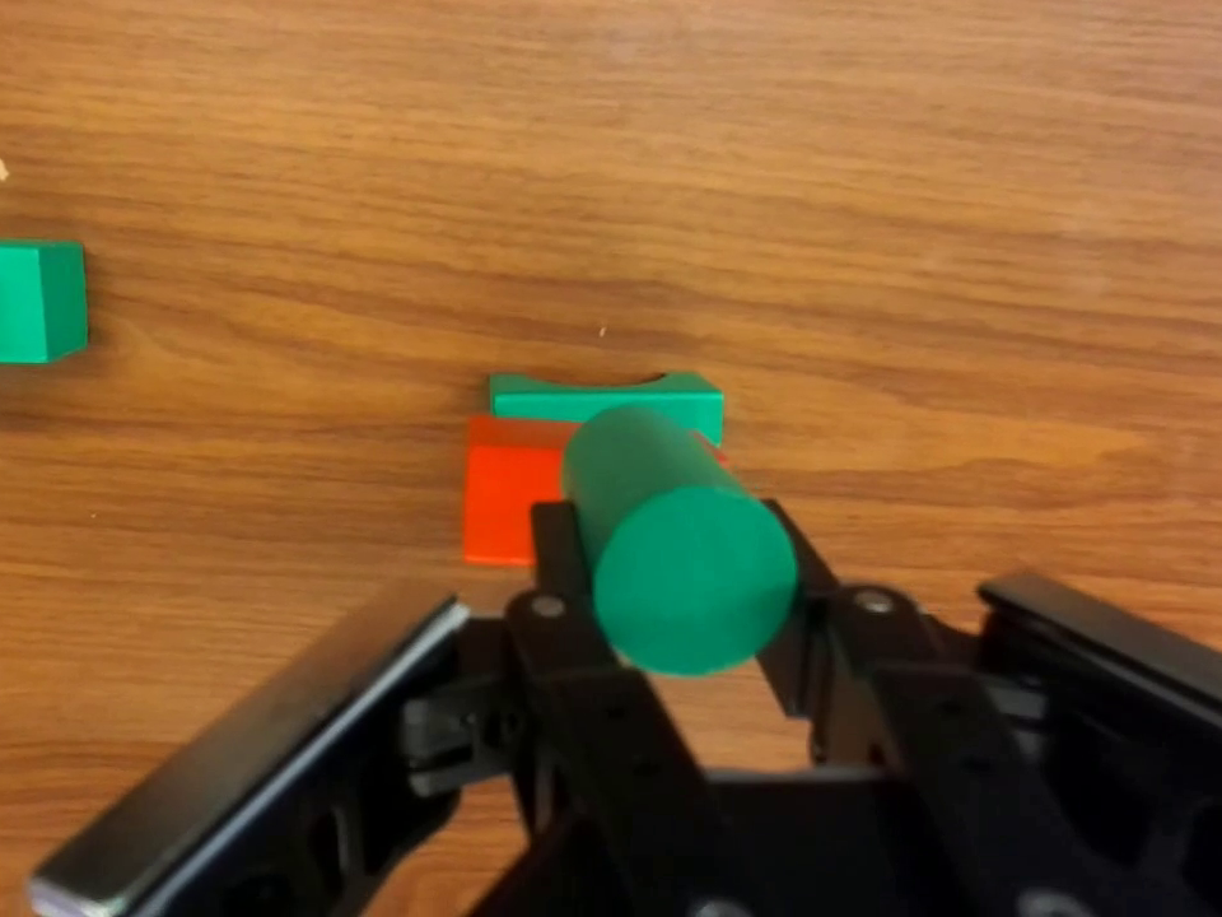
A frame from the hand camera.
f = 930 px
If the arm drove the camera straight at either of the green cylindrical block @ (694, 564) or the orange-red block @ (513, 447) at the same speed, which would leave more time to stop before impact? Format: JSON
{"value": "the orange-red block"}
If someone said the green cylindrical block @ (694, 564) is nearer the camera than the green arch block @ (530, 399), would they be right or wrong? Format: JSON
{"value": "right"}
